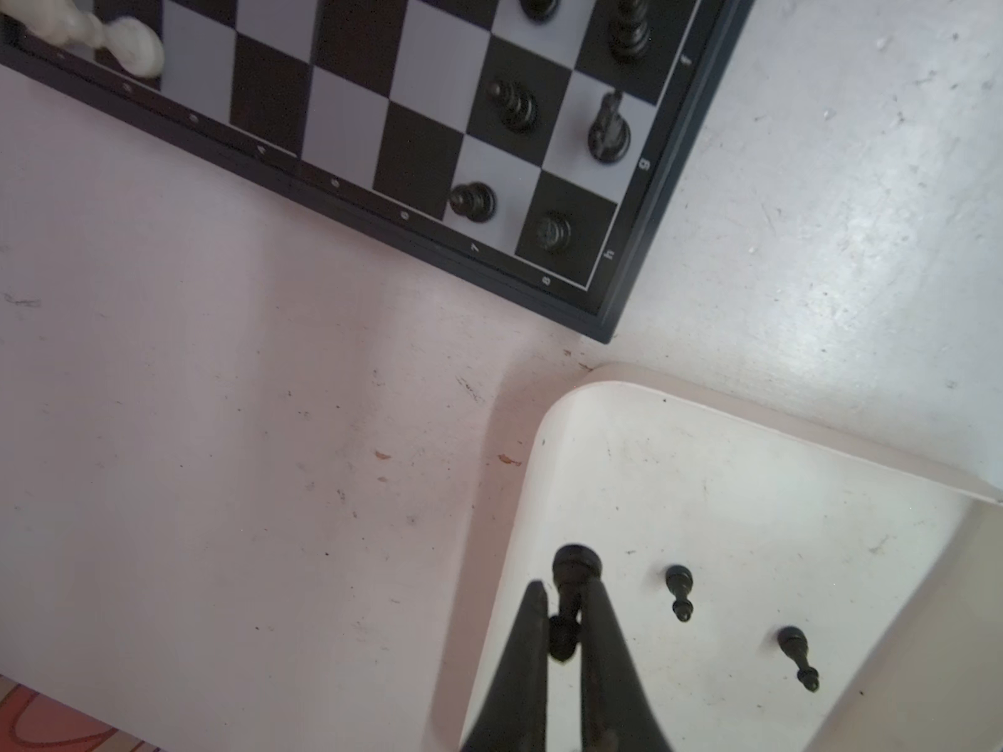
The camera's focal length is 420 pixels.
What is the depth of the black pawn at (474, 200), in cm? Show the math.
Physical size ~ 1.5 cm
Edges: (452, 190), (495, 210)
Size in pixels = sqrt((495 - 452)**2 + (210 - 190)**2) = 47 px
Distance from the camera = focal length * physical size / size in pixels = 420 * 1.5 / 47 = 13.4 cm
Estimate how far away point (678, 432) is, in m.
0.174
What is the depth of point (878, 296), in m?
0.150
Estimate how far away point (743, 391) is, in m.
0.167
